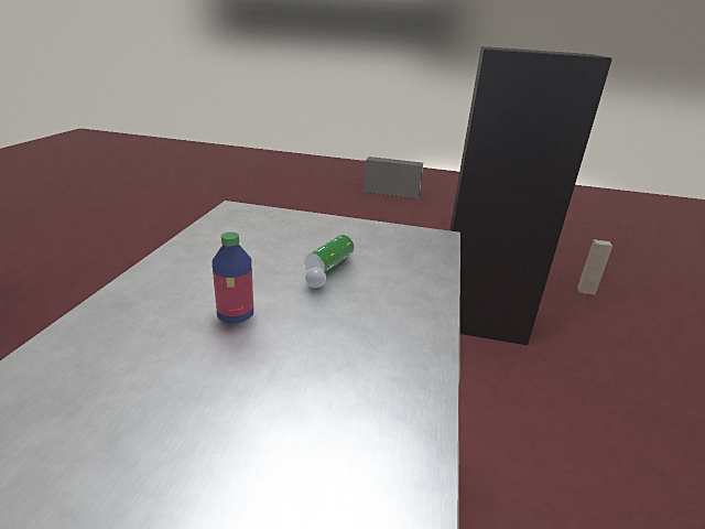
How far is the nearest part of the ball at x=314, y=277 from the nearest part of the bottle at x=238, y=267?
~12 cm.
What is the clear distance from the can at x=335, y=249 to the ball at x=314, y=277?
~1 cm.
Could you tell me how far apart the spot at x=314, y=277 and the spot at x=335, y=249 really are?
~11 cm.
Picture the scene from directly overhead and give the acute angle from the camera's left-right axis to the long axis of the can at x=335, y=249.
~59°.
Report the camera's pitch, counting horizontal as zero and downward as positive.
~28°.
